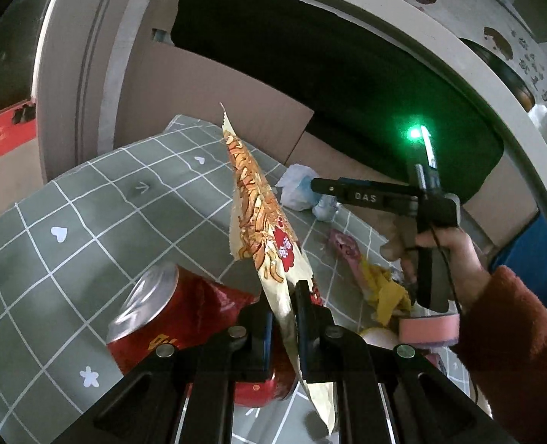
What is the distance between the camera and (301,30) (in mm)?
263

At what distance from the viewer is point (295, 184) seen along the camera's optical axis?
285 mm

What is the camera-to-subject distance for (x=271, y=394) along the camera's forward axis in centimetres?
9.0

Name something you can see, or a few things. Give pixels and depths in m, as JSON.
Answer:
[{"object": "red can", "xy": [169, 324], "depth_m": 0.098}, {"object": "snack wrapper", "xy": [260, 229], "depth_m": 0.128}]

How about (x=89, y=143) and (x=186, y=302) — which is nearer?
(x=186, y=302)

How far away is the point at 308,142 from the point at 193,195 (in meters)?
0.214

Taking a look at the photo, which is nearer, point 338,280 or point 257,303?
point 257,303

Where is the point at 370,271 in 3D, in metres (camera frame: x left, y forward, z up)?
(-0.110, 0.245, -0.057)

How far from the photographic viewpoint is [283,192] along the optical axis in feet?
0.963

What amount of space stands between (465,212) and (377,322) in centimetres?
27.0

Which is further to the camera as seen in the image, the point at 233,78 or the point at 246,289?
the point at 233,78

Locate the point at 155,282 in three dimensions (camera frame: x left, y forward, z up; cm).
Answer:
(6.0, 10.6, -3.1)

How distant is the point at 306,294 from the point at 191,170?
0.214 metres

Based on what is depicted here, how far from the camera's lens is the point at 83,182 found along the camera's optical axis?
168 mm

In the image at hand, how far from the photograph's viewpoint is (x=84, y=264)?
0.127 meters

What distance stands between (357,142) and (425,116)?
0.115 m

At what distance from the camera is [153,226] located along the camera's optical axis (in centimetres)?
18.3

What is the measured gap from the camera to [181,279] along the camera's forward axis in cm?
11.5
